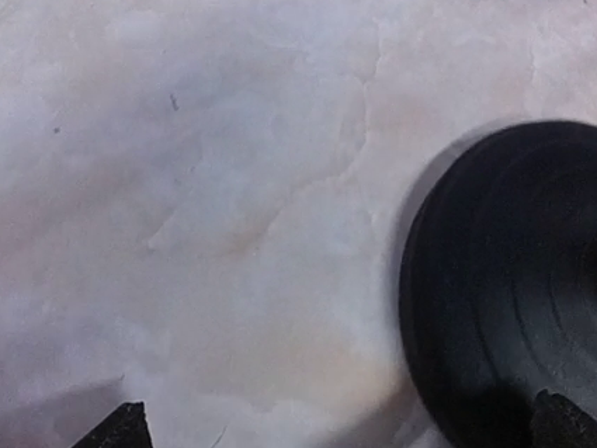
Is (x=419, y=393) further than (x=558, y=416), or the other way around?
(x=419, y=393)

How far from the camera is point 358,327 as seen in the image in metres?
0.122

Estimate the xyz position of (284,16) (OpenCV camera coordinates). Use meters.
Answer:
(-0.005, -0.069, 0.157)

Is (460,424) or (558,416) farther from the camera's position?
(460,424)

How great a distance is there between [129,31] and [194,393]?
0.114m

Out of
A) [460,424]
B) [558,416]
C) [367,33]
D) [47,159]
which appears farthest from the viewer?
[367,33]

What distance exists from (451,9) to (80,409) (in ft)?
0.577

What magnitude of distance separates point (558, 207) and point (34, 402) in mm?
144

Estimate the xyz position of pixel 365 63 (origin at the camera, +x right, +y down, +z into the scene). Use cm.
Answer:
(2.1, -5.1, 15.2)

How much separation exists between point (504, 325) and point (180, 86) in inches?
4.40

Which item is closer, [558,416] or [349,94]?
[558,416]

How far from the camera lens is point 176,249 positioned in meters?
0.125

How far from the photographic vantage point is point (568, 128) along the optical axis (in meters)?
0.135

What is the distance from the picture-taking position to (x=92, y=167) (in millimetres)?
131

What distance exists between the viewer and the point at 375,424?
0.113 meters

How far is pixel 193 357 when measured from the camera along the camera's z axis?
11.6 cm

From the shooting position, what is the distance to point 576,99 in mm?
156

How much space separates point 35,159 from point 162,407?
0.257ft

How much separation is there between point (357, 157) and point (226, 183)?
1.47 inches

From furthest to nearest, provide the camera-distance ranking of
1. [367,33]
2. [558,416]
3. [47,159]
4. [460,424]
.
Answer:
[367,33], [47,159], [460,424], [558,416]

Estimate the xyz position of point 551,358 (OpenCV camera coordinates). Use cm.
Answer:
(5.9, 3.3, 10.4)

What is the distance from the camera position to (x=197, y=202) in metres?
0.130

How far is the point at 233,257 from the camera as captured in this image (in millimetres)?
126
